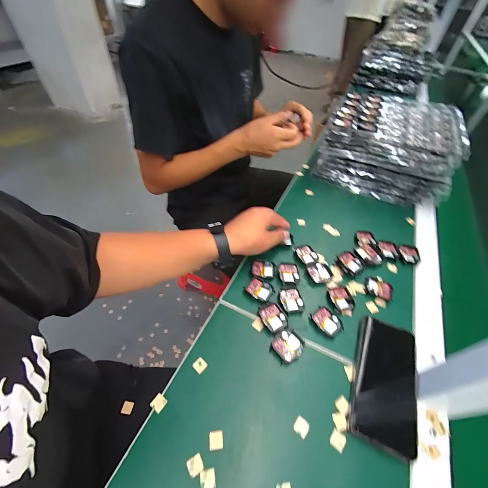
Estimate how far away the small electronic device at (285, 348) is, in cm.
36.5
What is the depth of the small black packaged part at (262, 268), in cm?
45.0
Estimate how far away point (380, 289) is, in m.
0.431
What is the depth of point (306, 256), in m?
0.473
